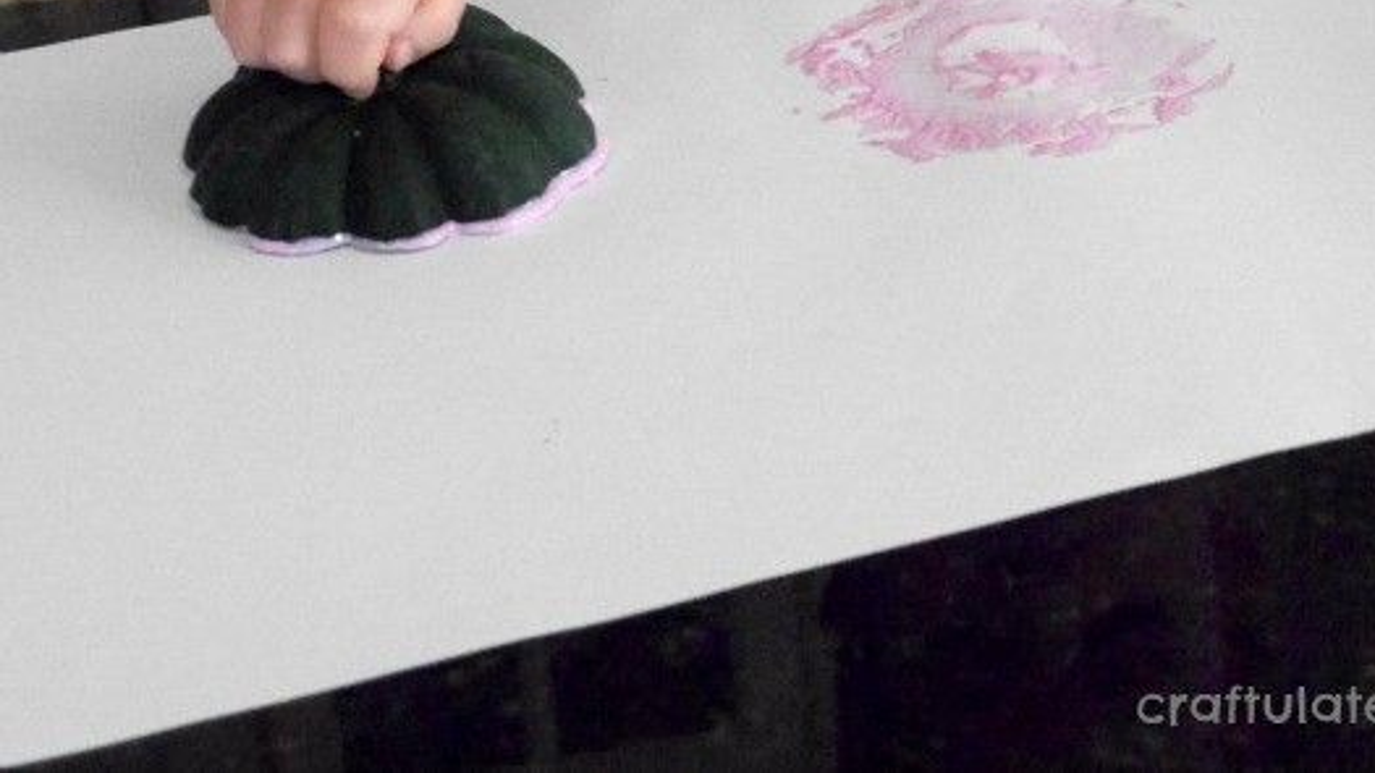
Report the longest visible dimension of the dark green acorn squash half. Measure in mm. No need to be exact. 110
